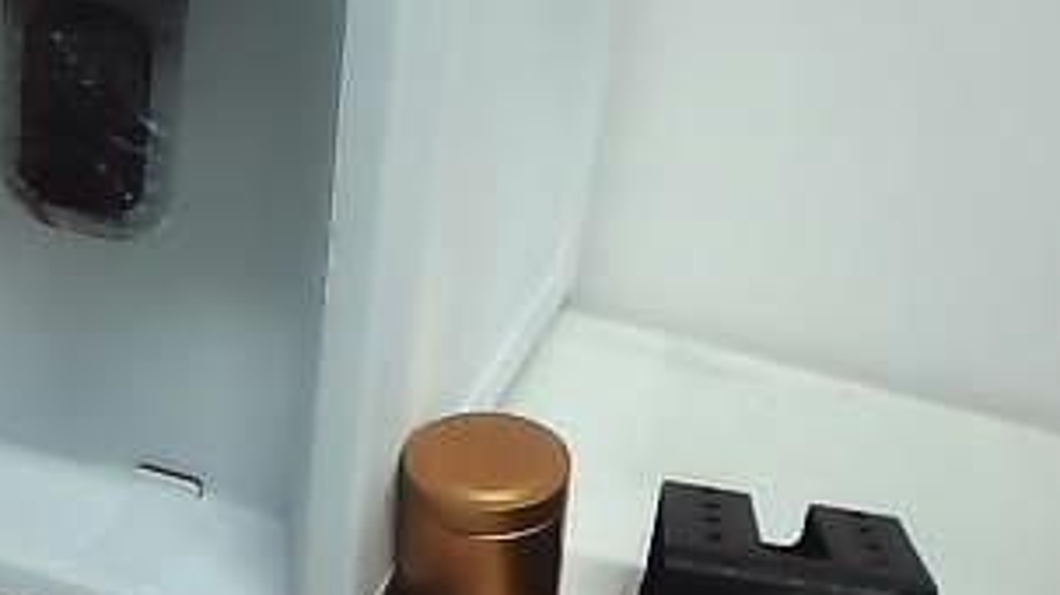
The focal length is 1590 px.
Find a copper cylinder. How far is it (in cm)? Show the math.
Pixel: (481, 470)
Edge pixels: (396, 550), (556, 558)
Size in pixels = √((556 - 396)² + (558 - 550)²) = 160 px
True size ≈ 4.3 cm
Depth = focal length · true size / size in pixels = 1590 · 4.3 / 160 = 42.7 cm
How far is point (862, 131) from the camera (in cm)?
59.3
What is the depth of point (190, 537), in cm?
45.0
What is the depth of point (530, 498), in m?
0.417
